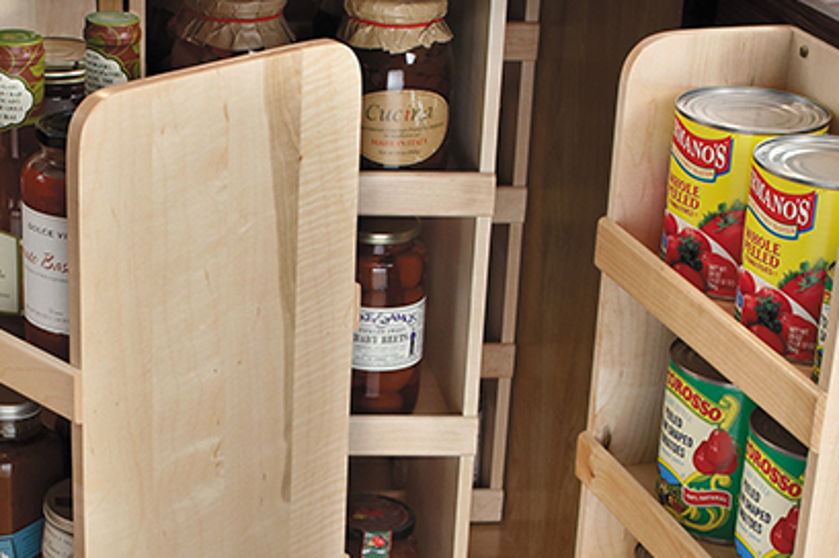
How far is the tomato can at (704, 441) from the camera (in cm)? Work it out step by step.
Edges: (713, 368), (689, 532)
Physical size ≈ 12.8 cm
Size in pixels = sqrt((713 - 689)^2 + (532 - 368)^2) = 166 px
Focal length ≈ 1920 px
Depth = focal length * physical size / size in pixels = 1920 * 12.8 / 166 = 148.0 cm
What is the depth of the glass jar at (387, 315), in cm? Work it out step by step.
Edges: (393, 217), (385, 414)
Physical size ≈ 17.8 cm
Size in pixels = sqrt((393 - 385)^2 + (414 - 217)^2) = 197 px
Depth = focal length * physical size / size in pixels = 1920 * 17.8 / 197 = 173.5 cm
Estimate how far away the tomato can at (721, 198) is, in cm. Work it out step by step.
Edges: (797, 93), (692, 284)
Physical size ≈ 16.1 cm
Size in pixels = sqrt((797 - 692)^2 + (284 - 93)^2) = 218 px
Depth = focal length * physical size / size in pixels = 1920 * 16.1 / 218 = 141.8 cm
